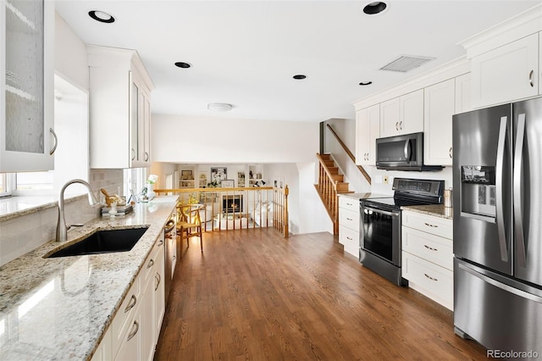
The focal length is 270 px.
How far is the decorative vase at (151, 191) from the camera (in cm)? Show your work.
Endpoints: (152, 183), (150, 200)
Real size ≈ 25.0 cm
Apparent size = sqrt((152 - 150)^2 + (200 - 183)^2) = 17 px
Depth = focal length * real size / apparent size = 270 * 25.0 / 17 = 397.1 cm
